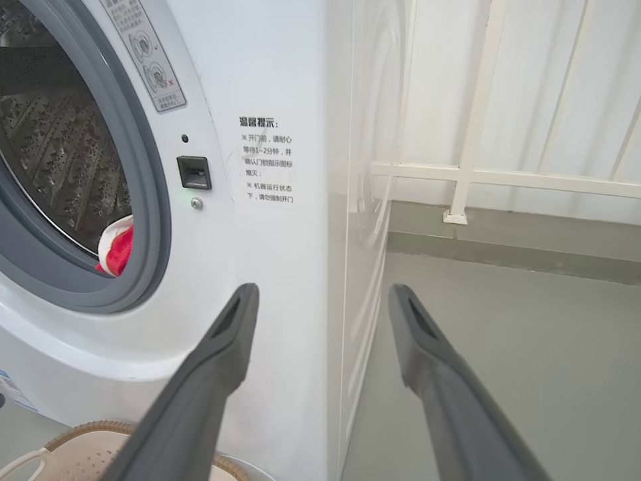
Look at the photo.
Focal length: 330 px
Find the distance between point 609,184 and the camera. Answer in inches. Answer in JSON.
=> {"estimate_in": 37.5}
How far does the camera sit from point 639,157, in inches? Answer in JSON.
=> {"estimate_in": 37.1}
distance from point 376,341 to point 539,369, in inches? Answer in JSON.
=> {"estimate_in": 13.1}
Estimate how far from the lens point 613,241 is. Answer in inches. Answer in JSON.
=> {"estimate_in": 38.9}
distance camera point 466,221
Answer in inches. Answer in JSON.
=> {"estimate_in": 44.0}
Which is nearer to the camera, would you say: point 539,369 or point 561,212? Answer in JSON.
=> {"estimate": "point 539,369"}
